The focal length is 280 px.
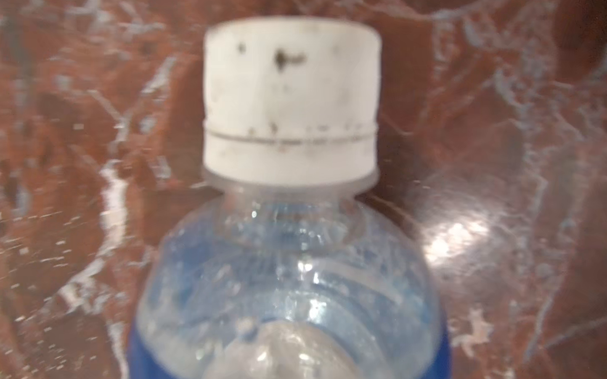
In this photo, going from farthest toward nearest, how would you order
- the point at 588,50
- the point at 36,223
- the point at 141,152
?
the point at 36,223, the point at 141,152, the point at 588,50

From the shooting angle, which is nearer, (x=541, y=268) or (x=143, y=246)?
(x=541, y=268)

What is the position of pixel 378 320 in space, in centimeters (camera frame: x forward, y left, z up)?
(10.9, -2.7, -4.4)

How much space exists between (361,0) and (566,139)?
0.251ft

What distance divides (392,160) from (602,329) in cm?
8.6

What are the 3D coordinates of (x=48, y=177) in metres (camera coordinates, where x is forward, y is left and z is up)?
(0.137, 0.132, 0.006)

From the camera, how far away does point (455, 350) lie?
11.8 cm

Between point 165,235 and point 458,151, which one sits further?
point 165,235

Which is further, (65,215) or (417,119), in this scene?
(65,215)

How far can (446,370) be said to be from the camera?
120 mm

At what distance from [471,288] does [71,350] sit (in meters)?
0.211

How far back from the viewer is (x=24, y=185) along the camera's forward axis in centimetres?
14.1

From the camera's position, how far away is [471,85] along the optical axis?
3.72 inches

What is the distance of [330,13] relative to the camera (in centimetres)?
9.6

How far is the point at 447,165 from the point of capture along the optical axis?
0.102m

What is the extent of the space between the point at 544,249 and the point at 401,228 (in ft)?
0.147

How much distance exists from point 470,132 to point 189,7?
0.366 ft

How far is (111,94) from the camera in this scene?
0.389 feet

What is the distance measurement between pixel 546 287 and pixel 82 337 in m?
0.221

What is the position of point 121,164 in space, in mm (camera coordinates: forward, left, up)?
(127, 85, 11)

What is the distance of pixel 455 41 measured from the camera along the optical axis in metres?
0.092

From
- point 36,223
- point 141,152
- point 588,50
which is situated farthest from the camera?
point 36,223

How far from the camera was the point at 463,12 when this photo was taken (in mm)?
90
